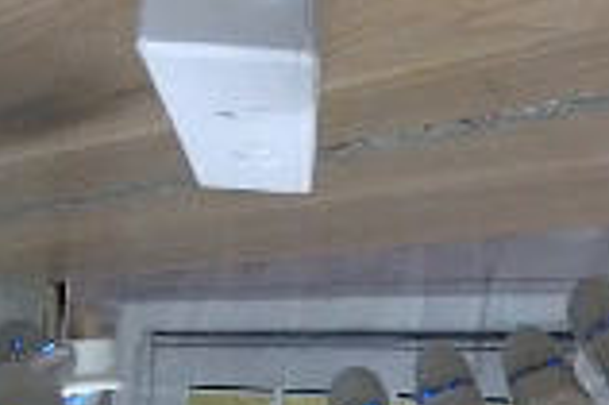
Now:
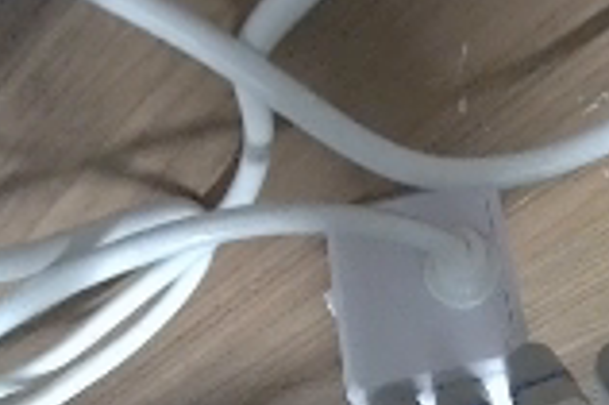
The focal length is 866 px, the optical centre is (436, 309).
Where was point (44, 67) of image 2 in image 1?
out of view
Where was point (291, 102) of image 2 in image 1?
out of view
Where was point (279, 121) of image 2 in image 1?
out of view
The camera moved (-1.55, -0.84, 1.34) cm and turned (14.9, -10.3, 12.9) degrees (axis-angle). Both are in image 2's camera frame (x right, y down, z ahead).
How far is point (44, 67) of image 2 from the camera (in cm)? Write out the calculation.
Same point in image 1: out of view, so can't triangulate
Depth by eye ≈ 12.1 cm
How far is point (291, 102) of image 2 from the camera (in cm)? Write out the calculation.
Same point in image 1: out of view, so can't triangulate
Depth by eye ≈ 11.8 cm
